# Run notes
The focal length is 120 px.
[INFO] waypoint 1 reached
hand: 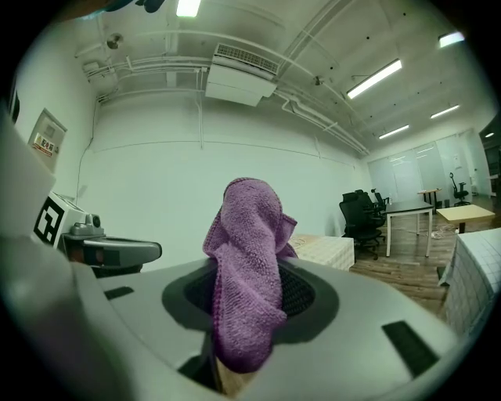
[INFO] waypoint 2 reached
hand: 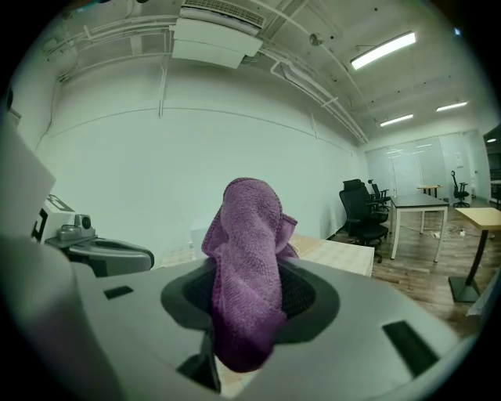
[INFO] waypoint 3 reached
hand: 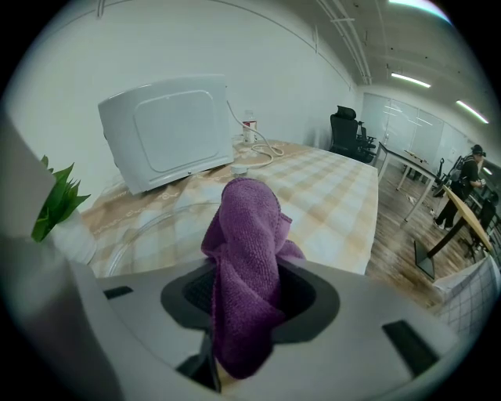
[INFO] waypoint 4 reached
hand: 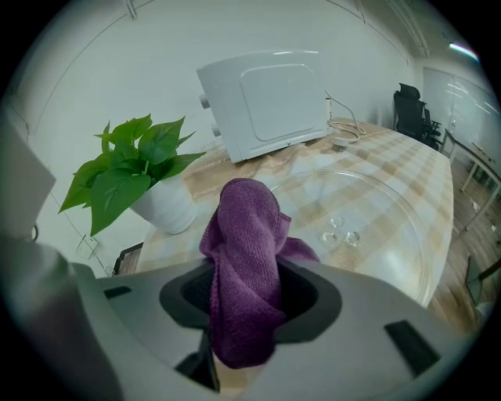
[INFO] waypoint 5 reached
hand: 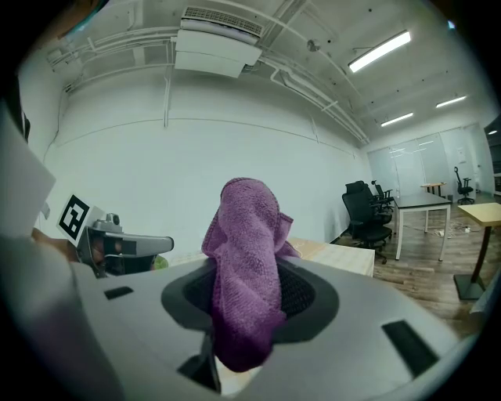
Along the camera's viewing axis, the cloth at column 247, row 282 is 0.07 m out.
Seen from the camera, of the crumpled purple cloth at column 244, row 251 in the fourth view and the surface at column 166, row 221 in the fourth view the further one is the surface at column 166, row 221 in the fourth view.
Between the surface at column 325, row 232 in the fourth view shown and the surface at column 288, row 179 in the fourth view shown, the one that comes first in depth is the surface at column 325, row 232 in the fourth view shown.
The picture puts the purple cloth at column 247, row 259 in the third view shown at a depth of 0.07 m.
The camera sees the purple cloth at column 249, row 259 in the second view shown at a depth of 0.07 m.
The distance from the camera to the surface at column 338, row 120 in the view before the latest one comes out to 0.47 m.
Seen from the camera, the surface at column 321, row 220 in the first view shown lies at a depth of 2.27 m.
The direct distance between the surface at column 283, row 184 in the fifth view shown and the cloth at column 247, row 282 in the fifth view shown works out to 1.63 m.
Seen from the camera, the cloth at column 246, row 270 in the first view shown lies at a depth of 0.07 m.
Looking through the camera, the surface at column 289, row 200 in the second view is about 1.62 m away.
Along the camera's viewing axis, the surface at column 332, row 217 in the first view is 2.48 m out.
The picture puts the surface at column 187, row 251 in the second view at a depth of 0.79 m.
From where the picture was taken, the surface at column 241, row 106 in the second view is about 1.33 m away.
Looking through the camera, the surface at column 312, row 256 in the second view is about 0.54 m away.
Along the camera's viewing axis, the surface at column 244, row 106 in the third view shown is 0.95 m out.
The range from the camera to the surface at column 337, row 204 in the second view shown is 2.38 m.
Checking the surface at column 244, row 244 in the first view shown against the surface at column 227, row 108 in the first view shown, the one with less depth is the surface at column 244, row 244 in the first view shown.
